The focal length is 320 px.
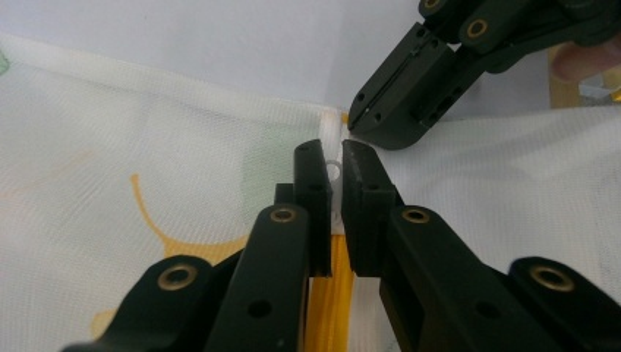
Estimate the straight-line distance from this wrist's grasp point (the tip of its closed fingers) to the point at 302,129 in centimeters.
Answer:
1.9

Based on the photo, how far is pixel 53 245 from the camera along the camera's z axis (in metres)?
0.10

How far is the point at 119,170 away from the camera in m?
0.11

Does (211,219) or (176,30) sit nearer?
(211,219)

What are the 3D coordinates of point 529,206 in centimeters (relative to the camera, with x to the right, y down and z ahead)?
(7.9, 1.1, 11.5)

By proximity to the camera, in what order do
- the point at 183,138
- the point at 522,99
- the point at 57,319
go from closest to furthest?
the point at 57,319
the point at 183,138
the point at 522,99

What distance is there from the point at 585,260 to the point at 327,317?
8.7 centimetres

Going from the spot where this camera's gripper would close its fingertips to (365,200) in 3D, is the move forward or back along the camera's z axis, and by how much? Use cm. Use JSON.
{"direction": "back", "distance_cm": 4.1}

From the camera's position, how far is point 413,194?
114 millimetres

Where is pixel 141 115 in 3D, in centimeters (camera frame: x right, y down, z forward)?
(-6.3, -2.3, 11.7)

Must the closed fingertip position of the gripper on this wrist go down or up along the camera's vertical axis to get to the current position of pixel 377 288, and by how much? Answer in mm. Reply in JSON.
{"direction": "down", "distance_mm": 40}

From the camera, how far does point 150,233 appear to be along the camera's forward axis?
101 millimetres

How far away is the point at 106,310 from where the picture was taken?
92mm

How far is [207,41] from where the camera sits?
0.13 metres

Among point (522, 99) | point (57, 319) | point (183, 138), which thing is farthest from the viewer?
point (522, 99)

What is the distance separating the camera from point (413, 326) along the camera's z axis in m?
0.06

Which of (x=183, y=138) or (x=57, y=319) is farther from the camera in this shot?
(x=183, y=138)

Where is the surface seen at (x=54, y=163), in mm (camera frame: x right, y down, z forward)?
(-87, -4, 108)

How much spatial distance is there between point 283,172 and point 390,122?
0.131ft

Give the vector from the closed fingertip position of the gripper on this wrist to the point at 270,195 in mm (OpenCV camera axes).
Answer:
(-18, 11, 1)

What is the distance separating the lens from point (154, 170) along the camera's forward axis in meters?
0.11

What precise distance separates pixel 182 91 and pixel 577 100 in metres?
0.17

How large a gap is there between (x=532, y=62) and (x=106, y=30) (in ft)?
0.61

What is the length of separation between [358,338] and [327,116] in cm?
7.5

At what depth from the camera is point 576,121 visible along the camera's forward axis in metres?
0.12

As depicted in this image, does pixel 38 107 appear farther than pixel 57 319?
Yes
